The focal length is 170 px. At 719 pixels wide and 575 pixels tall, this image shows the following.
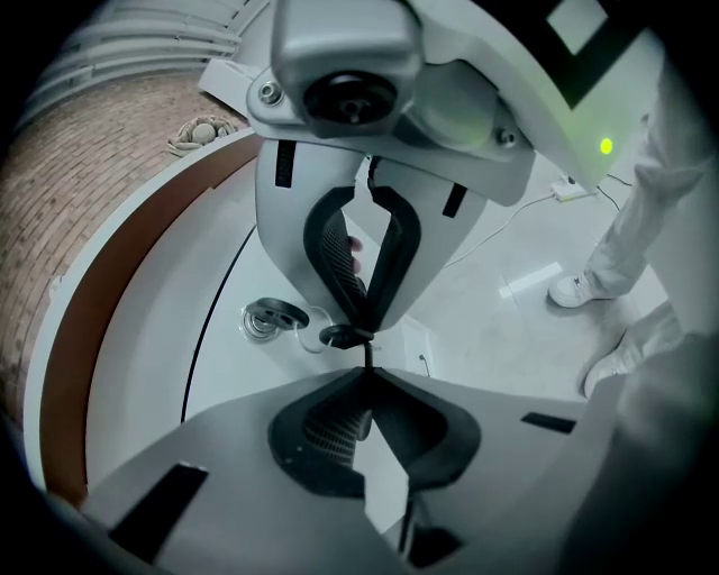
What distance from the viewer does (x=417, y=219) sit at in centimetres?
7.8

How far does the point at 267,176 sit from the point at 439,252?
9.7 centimetres

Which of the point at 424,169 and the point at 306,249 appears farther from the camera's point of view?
the point at 306,249

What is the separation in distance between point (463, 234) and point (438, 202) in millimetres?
23

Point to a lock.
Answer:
[266,319]

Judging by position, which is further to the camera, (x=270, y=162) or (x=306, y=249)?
(x=306, y=249)

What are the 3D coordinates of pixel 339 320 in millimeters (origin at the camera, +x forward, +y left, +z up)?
(113, 15, -25)

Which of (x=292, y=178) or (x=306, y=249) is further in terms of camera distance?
(x=306, y=249)

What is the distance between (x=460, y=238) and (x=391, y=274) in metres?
0.043

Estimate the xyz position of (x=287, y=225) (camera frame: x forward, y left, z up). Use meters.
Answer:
(0.083, 0.040, 0.032)

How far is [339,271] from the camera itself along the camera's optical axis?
107mm

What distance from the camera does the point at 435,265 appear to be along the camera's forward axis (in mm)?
93

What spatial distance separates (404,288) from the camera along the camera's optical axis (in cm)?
10.0

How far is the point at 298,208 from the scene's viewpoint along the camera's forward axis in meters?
0.078

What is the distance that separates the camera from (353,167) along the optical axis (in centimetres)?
6.7

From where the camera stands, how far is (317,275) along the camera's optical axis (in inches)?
3.89

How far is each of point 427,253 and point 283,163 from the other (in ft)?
0.282

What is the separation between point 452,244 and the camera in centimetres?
8.5
